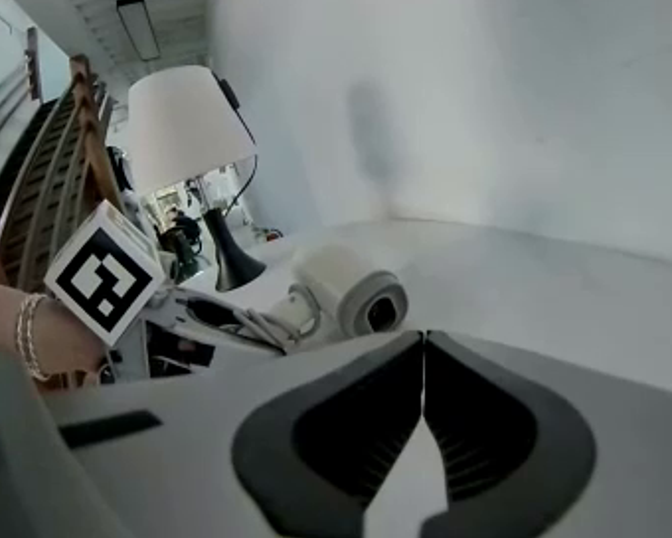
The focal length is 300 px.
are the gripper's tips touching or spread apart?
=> the tips are closed together, touching or nearly so.
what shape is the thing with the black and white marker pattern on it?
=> it's shaped like a cube.
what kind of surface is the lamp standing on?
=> a smooth white surface
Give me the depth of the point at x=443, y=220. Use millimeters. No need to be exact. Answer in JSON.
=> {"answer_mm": 485}
